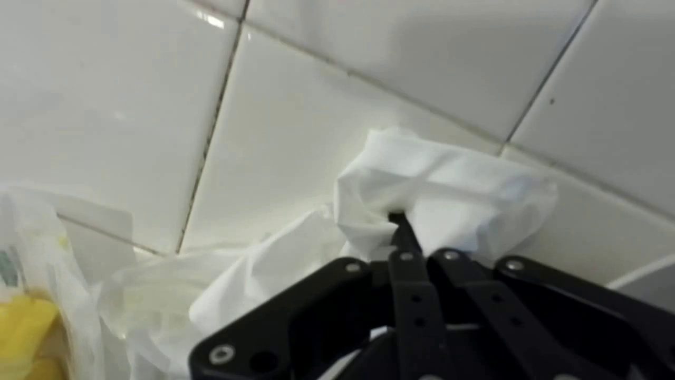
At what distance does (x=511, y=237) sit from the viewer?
0.527 ft

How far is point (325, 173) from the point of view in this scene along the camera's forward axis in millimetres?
162

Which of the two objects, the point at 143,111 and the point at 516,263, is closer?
the point at 516,263

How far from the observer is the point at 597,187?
0.16 meters

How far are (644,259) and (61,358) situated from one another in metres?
0.29

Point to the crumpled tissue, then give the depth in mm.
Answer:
[464, 195], 151 mm

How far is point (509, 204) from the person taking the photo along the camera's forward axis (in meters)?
0.15

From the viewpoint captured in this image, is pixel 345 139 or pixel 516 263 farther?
pixel 345 139

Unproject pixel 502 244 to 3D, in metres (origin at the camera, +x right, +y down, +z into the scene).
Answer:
(0.067, 0.021, 0.160)

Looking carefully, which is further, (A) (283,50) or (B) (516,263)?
(A) (283,50)

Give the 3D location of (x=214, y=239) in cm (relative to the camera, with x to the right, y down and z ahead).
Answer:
(-5.7, 2.1, 17.6)

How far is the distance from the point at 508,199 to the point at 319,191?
7.6cm

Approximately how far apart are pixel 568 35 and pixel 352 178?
0.303 ft

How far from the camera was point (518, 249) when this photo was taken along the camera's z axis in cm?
17.1

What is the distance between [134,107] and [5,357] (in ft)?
0.42

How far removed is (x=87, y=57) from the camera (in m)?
0.15

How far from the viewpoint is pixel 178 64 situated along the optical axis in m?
0.15

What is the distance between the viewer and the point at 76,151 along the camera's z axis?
165mm
